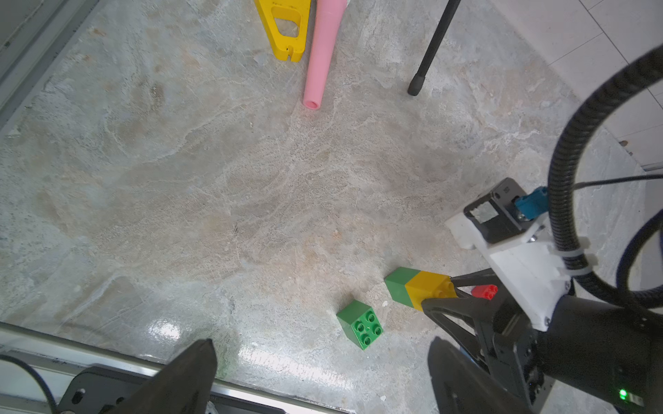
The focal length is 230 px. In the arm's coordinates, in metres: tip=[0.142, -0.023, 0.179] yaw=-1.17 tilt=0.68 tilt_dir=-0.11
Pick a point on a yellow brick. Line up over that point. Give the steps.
Yellow brick: at (429, 285)
Going straight down, the gripper lands at: (264, 284)
Gap right in the image ≈ 0.169 m
Gap up in the image ≈ -0.002 m
Image right, in the arm's axes = (cos(yaw), sin(yaw)) = (cos(-1.17), sin(-1.17)) = (0.390, -0.921)
Image up, in the arm's axes = (-sin(yaw), cos(yaw)) = (0.921, 0.390)
Move = gap right × image right + gap up × image up = 0.169 × (0.390, -0.921) + (-0.002) × (0.921, 0.390) = (0.064, -0.156) m
Target = tip + move = (0.142, -0.023) + (0.064, -0.156) = (0.206, -0.179) m
Distance to move = √(0.064² + (-0.156)²) = 0.169 m
Lined up before the move (within 0.02 m)? 0.169 ≥ 0.02, so no
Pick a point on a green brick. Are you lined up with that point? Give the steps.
Green brick: at (362, 328)
Going straight down, the gripper lands at: (264, 284)
Gap right in the image ≈ 0.098 m
Gap up in the image ≈ -0.044 m
Image right, in the arm's axes = (cos(yaw), sin(yaw)) = (cos(-1.17), sin(-1.17)) = (0.390, -0.921)
Image up, in the arm's axes = (-sin(yaw), cos(yaw)) = (0.921, 0.390)
Move = gap right × image right + gap up × image up = 0.098 × (0.390, -0.921) + (-0.044) × (0.921, 0.390) = (-0.002, -0.107) m
Target = tip + move = (0.142, -0.023) + (-0.002, -0.107) = (0.140, -0.130) m
Distance to move = √((-0.002)² + (-0.107)²) = 0.107 m
Lined up (within 0.02 m)? 0.107 ≥ 0.02, so no
